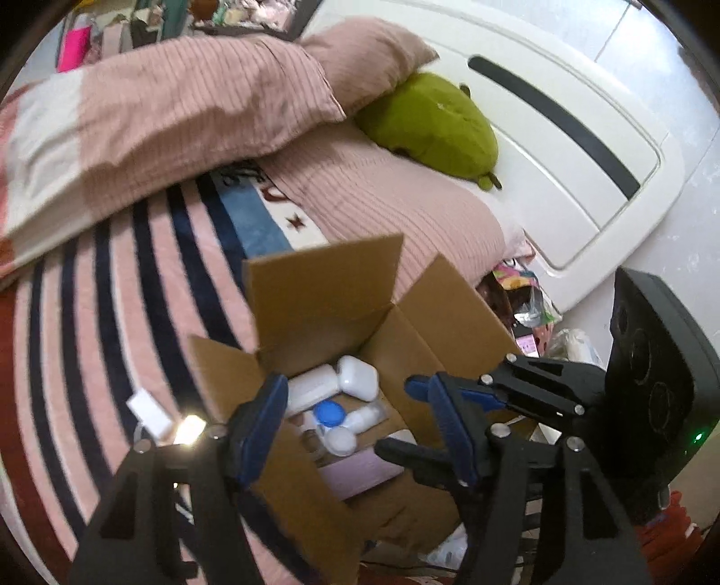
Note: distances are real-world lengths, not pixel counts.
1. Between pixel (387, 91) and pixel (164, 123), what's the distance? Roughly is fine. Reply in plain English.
As the crow flies, pixel (387, 91) to pixel (164, 123) is 42 centimeters.
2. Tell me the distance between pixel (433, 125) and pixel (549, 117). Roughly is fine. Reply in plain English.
Measured in 3D, the distance from pixel (433, 125) to pixel (549, 117) is 31 centimeters.
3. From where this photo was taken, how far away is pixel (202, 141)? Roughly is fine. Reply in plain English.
The distance from the camera to pixel (202, 141) is 31 centimeters.
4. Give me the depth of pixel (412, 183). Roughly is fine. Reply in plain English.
Pixel (412, 183) has a depth from the camera of 47 centimeters.
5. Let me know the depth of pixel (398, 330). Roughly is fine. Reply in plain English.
From where the picture was taken, pixel (398, 330) is about 27 centimeters away.
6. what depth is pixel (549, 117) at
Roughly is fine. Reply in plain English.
From the lens, pixel (549, 117) is about 41 centimeters away.
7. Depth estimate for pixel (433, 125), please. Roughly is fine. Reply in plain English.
Pixel (433, 125) is at a depth of 46 centimeters.
